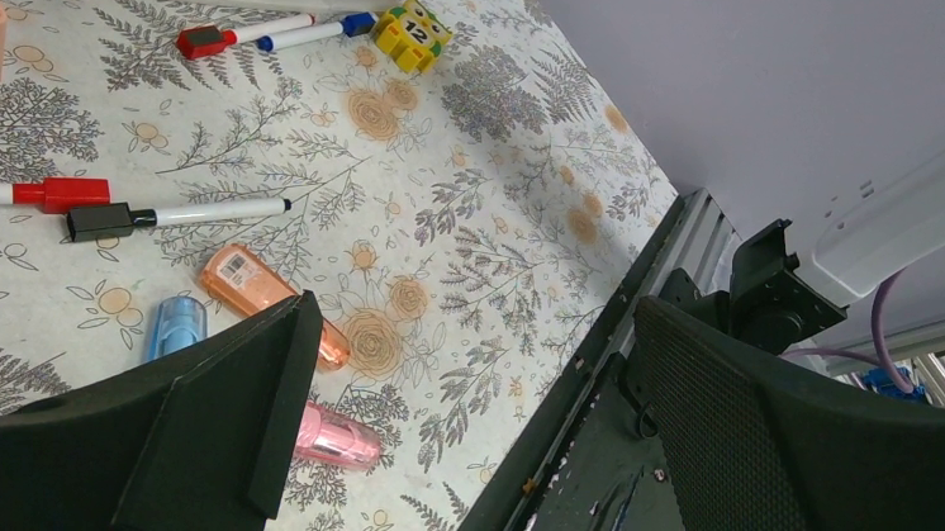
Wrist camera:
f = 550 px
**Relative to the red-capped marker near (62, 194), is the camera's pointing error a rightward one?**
yes

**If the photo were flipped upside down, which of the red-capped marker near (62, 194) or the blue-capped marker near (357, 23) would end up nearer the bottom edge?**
the blue-capped marker

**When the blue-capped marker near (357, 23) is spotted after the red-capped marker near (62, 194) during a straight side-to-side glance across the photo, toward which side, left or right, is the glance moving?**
right

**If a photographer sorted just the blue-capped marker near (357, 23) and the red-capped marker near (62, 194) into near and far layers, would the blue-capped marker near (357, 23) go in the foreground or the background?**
the background

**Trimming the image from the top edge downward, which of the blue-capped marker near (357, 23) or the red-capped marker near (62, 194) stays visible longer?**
the red-capped marker

